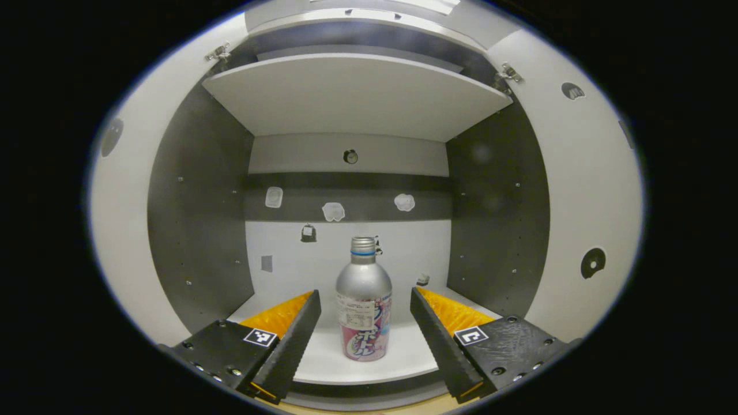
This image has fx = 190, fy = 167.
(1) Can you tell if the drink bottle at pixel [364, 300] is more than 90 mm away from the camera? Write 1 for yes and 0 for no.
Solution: 1
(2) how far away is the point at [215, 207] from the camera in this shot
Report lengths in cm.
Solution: 22.8 cm
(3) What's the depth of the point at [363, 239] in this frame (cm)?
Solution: 17.2 cm
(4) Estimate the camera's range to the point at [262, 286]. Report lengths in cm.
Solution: 34.3 cm
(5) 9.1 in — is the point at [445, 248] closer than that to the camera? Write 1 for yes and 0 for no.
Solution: 0
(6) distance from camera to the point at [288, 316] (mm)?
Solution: 100 mm
